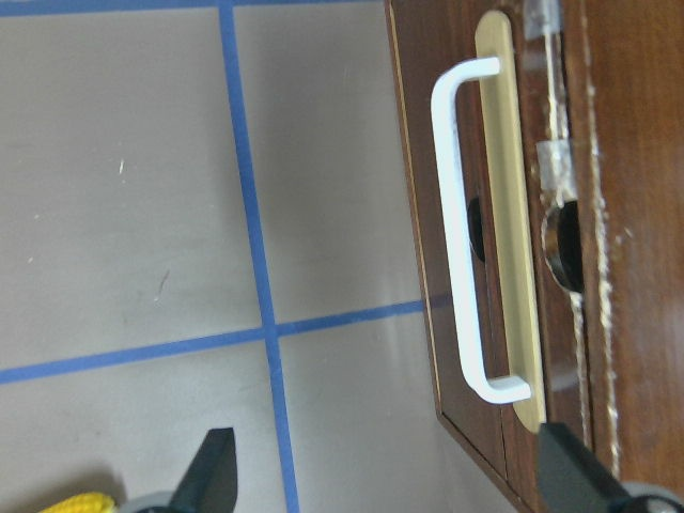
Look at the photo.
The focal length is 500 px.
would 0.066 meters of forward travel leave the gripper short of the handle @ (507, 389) Yes
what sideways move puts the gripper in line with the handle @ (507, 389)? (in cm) right by 6.7
